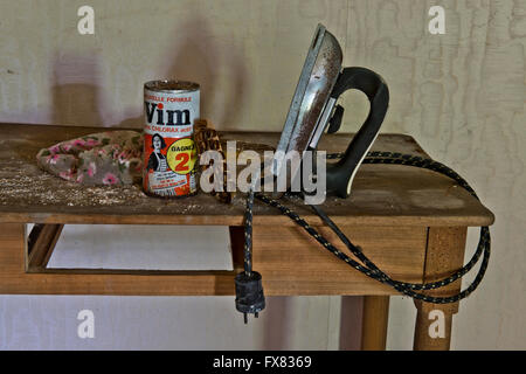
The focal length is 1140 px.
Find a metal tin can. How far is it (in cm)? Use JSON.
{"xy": [170, 138], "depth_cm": 146.1}
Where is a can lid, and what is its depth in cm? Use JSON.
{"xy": [171, 85], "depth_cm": 150.7}
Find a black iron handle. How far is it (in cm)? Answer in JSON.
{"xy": [366, 130], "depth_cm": 149.6}
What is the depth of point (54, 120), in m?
1.852
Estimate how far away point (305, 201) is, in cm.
149.3
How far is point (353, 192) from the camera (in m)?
1.537
